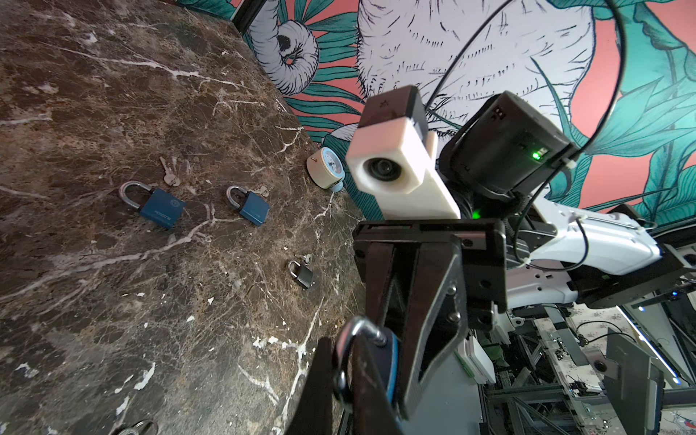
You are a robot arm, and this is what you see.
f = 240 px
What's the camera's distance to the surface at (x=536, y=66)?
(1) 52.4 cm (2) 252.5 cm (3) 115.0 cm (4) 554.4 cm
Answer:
1
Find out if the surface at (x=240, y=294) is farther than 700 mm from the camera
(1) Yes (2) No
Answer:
2
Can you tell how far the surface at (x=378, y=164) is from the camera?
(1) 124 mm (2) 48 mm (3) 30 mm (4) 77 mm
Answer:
1
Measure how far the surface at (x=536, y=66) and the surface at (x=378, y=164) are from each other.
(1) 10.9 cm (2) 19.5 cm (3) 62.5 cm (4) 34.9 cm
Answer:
3
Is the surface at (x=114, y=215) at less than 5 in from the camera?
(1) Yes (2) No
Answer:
2
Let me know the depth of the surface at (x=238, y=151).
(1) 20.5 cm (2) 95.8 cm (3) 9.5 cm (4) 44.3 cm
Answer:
4
